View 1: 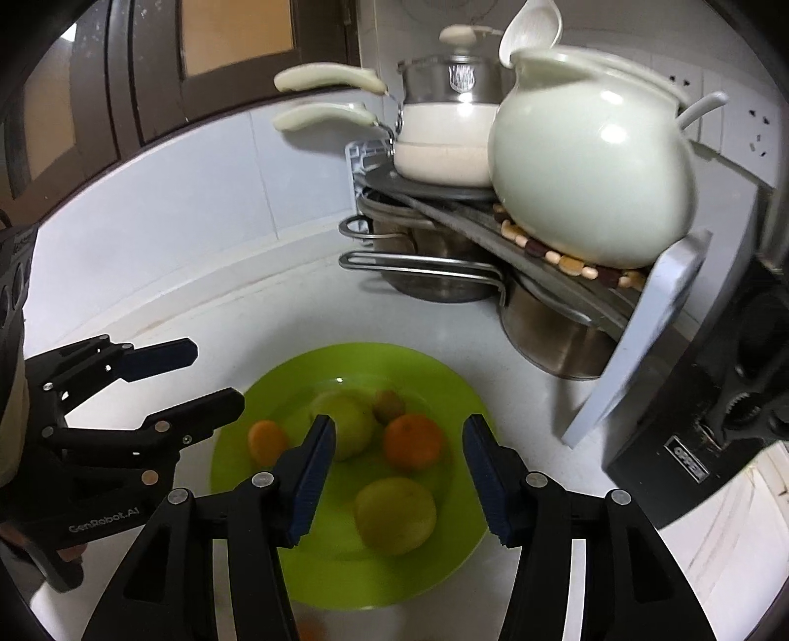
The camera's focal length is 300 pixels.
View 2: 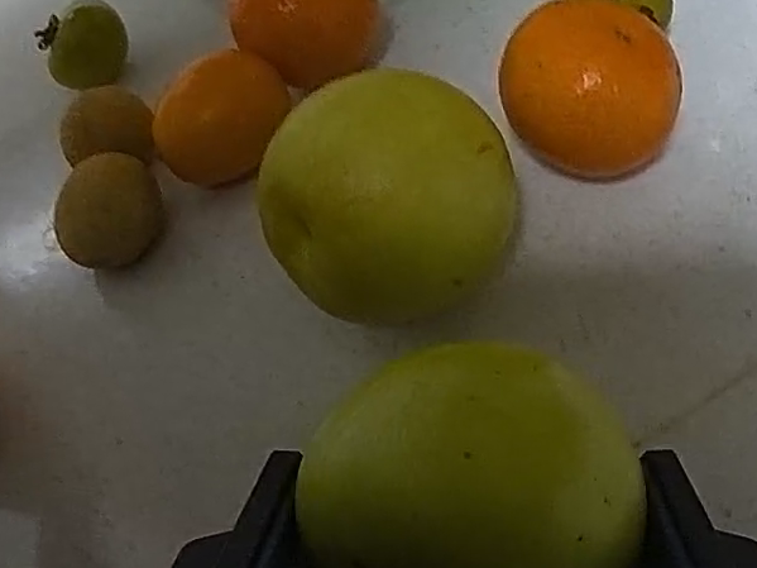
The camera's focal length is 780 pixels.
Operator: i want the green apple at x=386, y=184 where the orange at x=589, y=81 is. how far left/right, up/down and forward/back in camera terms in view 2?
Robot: right: 1.6 in; up: 0.9 in; forward: 1.0 in
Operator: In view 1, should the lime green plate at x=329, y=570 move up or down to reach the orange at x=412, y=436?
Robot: up
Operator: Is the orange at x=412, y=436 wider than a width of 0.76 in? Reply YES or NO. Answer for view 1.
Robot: YES
